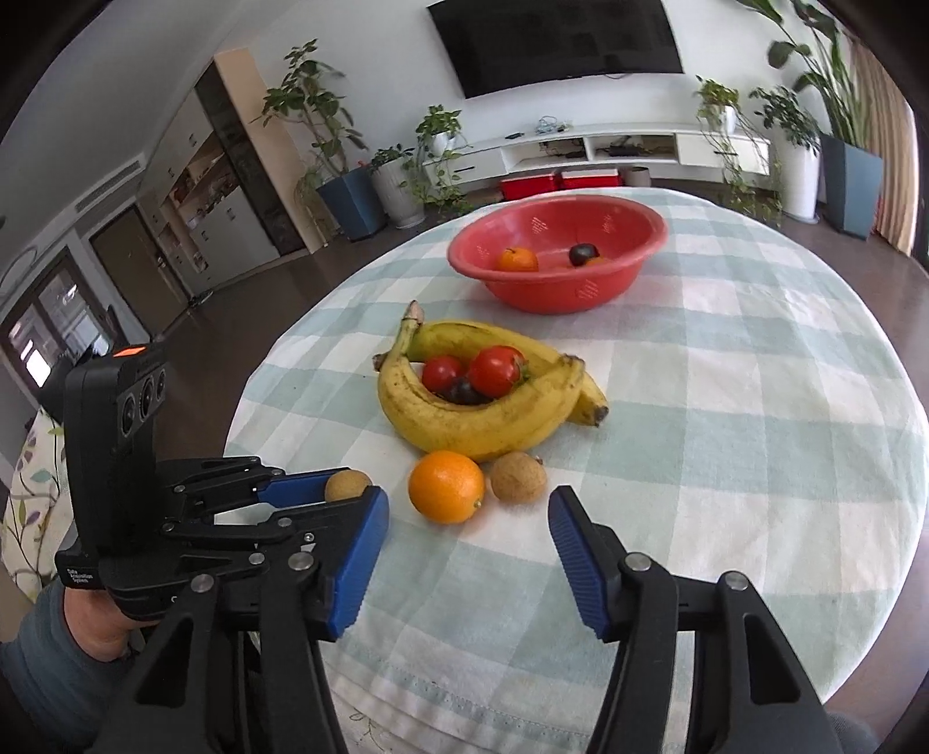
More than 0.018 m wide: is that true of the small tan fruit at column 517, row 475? Yes
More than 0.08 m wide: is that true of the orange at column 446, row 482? No
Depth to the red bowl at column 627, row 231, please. The depth is 28.9 cm.
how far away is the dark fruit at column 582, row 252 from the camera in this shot Roughly 30.1 cm from the viewpoint.
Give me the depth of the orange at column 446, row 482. That's 16.5 cm.
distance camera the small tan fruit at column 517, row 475 That's 16.9 cm.
